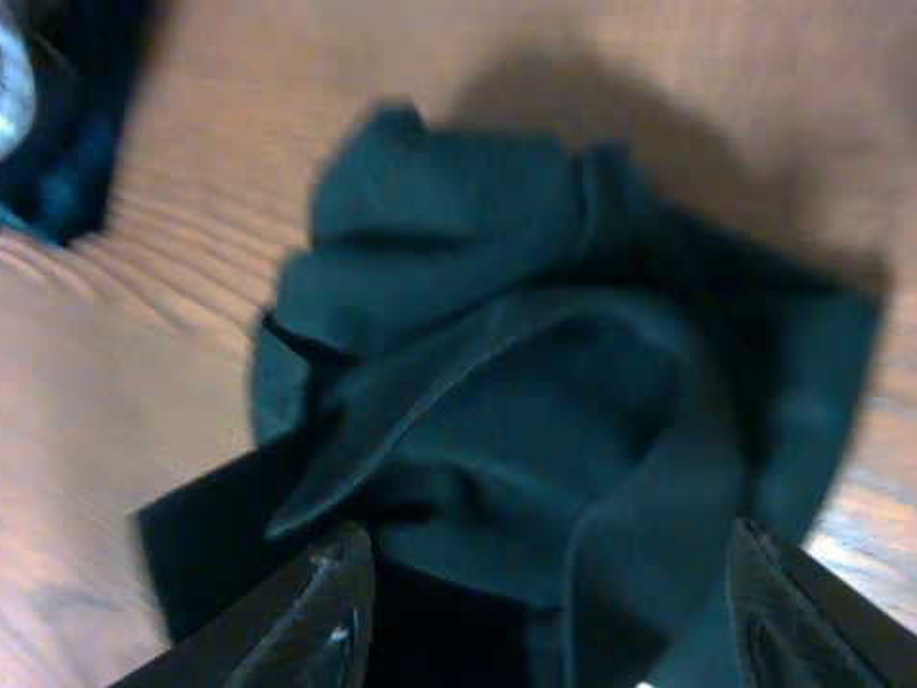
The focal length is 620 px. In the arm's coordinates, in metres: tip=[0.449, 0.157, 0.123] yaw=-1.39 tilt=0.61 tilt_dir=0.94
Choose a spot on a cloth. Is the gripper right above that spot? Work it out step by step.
Cloth: at (558, 373)
Where the gripper would land: (672, 473)
Error right in the picture ~ -0.040 m
Error up in the picture ~ 0.025 m
Picture right, in the arm's axes = (cos(yaw), sin(yaw)) = (cos(-1.39), sin(-1.39)) = (0.180, -0.984)
Picture up, in the arm's axes = (-sin(yaw), cos(yaw)) = (0.984, 0.180)
Move = error right * picture right + error up * picture up = -0.040 * (0.180, -0.984) + 0.025 * (0.984, 0.180) = (0.017, 0.044) m
Target = tip + move = (0.449, 0.157) + (0.017, 0.044) = (0.466, 0.201) m
Distance to move = sqrt(0.017**2 + 0.044**2) = 0.047 m
Lined up (within 0.02 m)? 0.047 >= 0.02, so no
